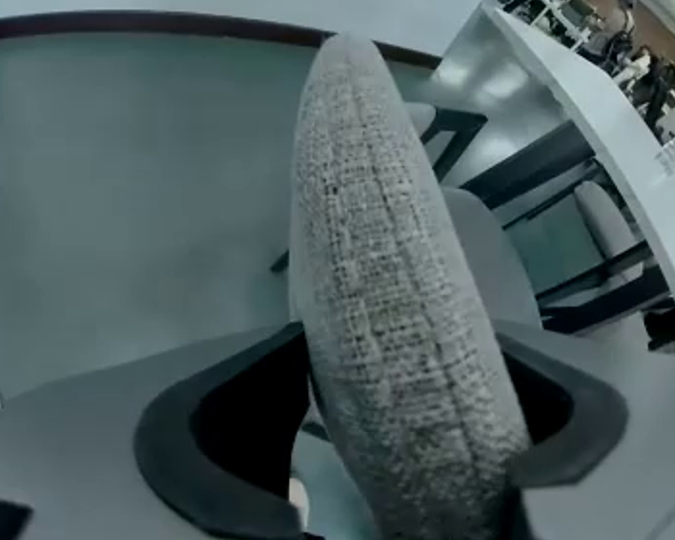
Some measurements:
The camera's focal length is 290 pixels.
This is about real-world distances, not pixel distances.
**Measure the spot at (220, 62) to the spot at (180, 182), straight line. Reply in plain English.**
Straight line: 58.4 cm.

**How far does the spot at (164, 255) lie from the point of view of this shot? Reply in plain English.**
The spot at (164, 255) sits about 77.4 cm away.

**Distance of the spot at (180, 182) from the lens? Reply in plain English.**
82.8 cm from the camera.

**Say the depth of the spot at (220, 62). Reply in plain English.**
Somewhere near 96.7 cm.

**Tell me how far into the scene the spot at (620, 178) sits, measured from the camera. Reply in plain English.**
23.8 cm.

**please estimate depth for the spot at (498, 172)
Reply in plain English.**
Maybe 51.8 cm.

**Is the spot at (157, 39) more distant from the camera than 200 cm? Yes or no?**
No.

